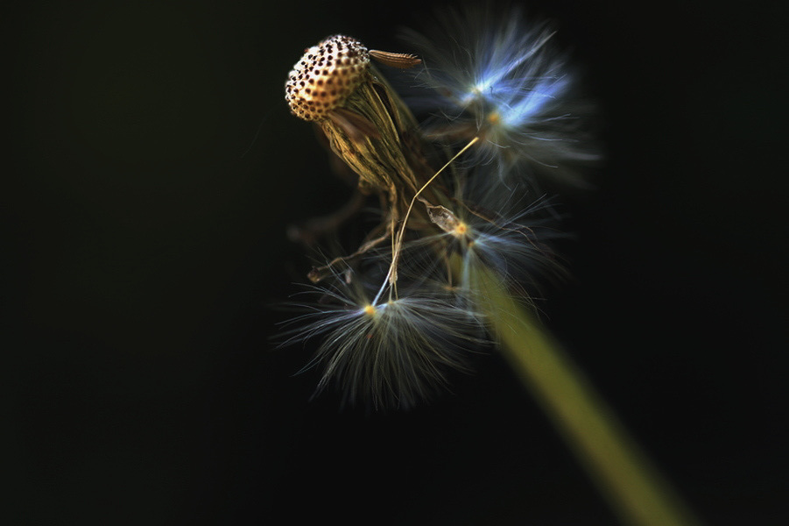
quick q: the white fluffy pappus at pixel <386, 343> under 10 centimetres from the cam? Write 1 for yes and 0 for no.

1

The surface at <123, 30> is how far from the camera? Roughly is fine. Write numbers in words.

Eight centimetres.

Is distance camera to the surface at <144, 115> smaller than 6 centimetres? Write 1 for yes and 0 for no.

0

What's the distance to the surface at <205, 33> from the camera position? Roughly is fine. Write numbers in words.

Eight centimetres.

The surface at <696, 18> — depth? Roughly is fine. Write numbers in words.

Eight centimetres.

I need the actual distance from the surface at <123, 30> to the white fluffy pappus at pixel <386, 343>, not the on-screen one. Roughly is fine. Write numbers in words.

Four centimetres.

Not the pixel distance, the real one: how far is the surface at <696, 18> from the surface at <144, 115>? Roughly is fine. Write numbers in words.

Five centimetres.

